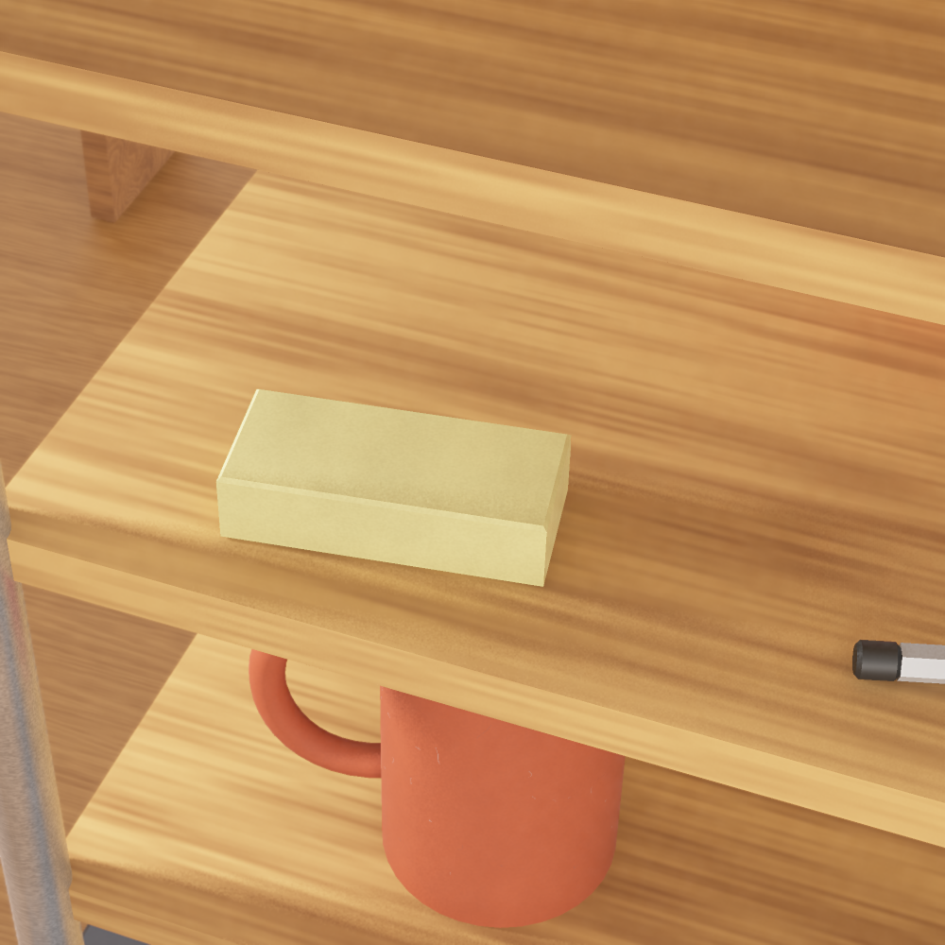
Query: How far back is the spot at (431, 918) relative to the block near (395, 487), as seen by the camera, in mm?
Result: ~95 millimeters
Query: Tell me the distance from the viewpoint to the spot at (823, 243). In mm, please.
Result: ~356 millimeters
Query: Camera distance of the spot at (714, 906), in mm?
Result: ~573 millimeters
